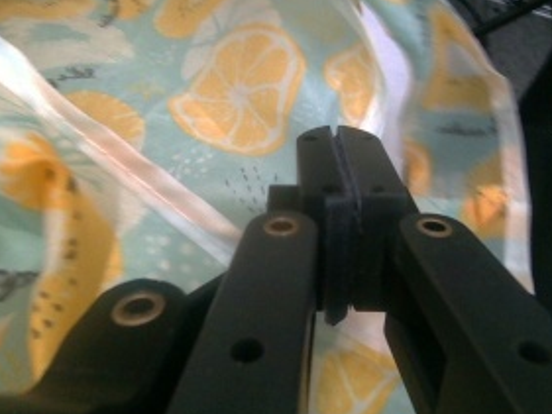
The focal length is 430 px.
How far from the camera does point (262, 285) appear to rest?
6.5cm

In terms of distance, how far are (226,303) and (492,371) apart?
3.5 centimetres

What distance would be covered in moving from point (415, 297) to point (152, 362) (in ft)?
0.140

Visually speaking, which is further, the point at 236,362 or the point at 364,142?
the point at 364,142

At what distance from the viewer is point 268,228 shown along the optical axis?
0.082m

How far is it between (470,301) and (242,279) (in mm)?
34

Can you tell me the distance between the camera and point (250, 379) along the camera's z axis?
1.97 inches

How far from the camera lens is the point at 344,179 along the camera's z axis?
0.310 ft

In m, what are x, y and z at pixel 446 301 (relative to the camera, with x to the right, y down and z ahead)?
(0.025, 0.014, 0.060)

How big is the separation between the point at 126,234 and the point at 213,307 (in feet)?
0.327

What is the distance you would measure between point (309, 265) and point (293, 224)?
1.3cm

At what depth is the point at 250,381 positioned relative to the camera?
5.0cm

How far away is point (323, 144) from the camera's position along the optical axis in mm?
113

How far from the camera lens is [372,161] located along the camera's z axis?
103 millimetres

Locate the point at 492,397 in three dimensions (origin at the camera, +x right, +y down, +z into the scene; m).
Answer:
(0.025, 0.022, 0.048)

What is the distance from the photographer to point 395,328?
0.285ft

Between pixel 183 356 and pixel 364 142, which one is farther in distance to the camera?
pixel 364 142

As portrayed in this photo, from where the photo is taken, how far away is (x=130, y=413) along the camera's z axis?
50mm

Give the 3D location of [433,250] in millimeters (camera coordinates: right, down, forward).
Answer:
(27, 7, 71)

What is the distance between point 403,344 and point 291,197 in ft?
0.130

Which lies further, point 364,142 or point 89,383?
point 364,142
